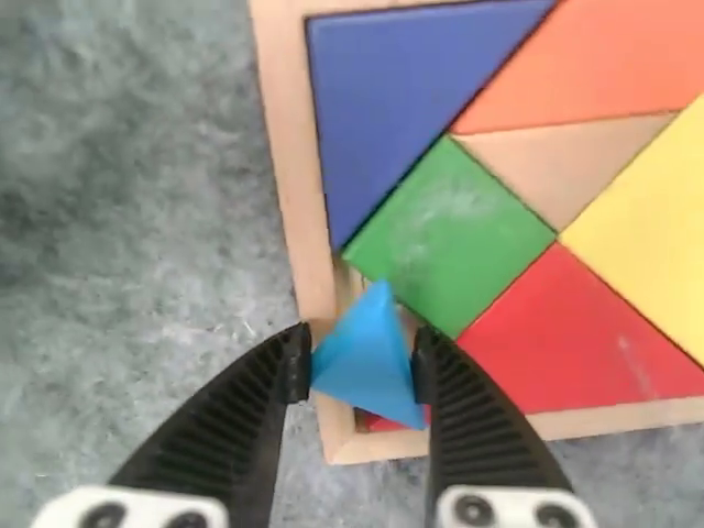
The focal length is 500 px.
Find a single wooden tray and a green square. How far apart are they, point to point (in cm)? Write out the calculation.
Single wooden tray: pixel (288, 165), depth ≈ 11.2 cm
Green square: pixel (451, 235), depth ≈ 11.8 cm
Offset in the image plane ≈ 4.1 cm
Depth offset = 11.8 - 11.2 = 0.6 cm
Total distance = √(offset in the image plane² + depth offset²) = √(4.1² + 0.6²) = 4.1 cm
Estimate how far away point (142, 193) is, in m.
0.118
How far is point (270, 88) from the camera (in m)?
0.106
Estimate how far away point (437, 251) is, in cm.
12.0
